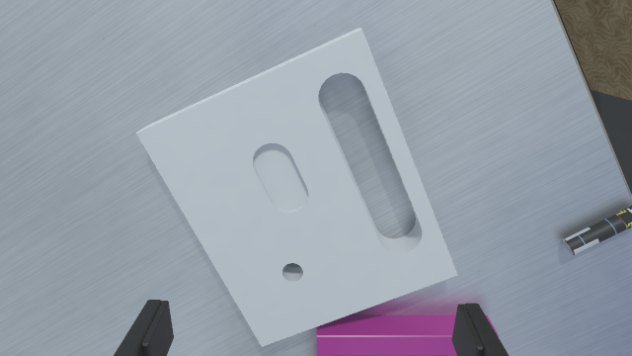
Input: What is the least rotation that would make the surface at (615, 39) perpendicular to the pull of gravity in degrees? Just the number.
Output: 90
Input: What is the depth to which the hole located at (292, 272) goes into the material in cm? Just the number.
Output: 1.6
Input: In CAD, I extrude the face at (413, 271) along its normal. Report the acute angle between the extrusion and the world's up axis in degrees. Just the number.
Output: 0
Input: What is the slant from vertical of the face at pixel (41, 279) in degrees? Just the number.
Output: 90
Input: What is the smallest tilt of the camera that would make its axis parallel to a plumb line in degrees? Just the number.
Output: 19
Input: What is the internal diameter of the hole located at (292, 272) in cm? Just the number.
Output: 1.2
